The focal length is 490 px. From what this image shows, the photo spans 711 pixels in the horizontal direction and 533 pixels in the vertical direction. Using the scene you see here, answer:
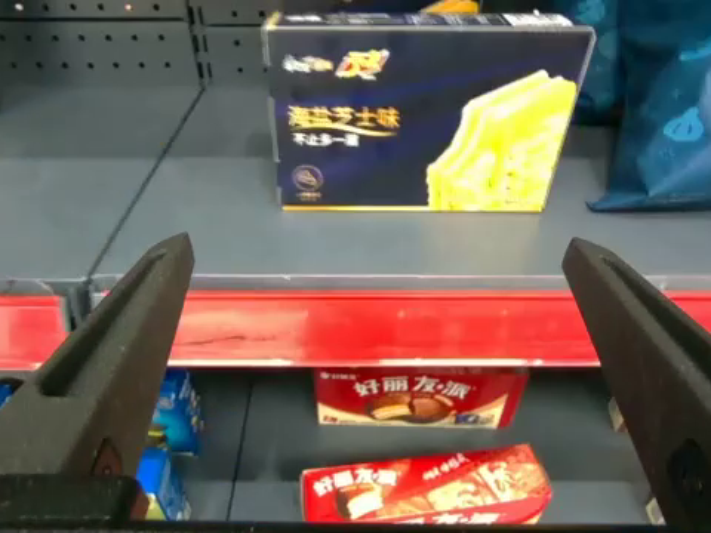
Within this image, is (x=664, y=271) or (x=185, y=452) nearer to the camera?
(x=664, y=271)

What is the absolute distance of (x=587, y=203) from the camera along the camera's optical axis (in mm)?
304

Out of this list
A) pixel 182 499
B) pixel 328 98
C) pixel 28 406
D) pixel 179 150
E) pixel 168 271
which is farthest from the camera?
pixel 182 499

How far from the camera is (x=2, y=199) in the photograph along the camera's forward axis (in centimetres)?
30.8

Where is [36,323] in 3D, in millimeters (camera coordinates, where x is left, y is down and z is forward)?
(169, 30, 252)

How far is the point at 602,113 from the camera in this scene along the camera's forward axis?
37.2 centimetres

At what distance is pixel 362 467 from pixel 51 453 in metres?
0.476

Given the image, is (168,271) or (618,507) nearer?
(168,271)

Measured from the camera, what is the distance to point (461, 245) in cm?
27.4

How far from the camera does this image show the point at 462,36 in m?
0.235

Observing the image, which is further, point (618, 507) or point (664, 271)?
point (618, 507)

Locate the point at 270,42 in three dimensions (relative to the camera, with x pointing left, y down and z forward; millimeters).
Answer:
(42, -111, 237)

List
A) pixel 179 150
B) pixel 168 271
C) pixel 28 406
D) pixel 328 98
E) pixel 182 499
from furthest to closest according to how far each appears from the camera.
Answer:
pixel 182 499
pixel 179 150
pixel 328 98
pixel 168 271
pixel 28 406

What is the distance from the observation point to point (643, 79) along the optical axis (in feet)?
1.022

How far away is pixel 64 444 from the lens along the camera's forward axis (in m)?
0.065

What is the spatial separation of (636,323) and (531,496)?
0.459 metres

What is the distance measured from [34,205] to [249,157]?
0.141 m

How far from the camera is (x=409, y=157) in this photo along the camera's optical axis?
0.902ft

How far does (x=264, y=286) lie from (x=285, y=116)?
0.092 metres

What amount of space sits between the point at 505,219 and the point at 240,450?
486mm

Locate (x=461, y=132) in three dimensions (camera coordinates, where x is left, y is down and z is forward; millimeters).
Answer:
(-58, -73, 265)

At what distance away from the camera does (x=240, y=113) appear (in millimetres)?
410

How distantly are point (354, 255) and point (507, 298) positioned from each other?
83 millimetres
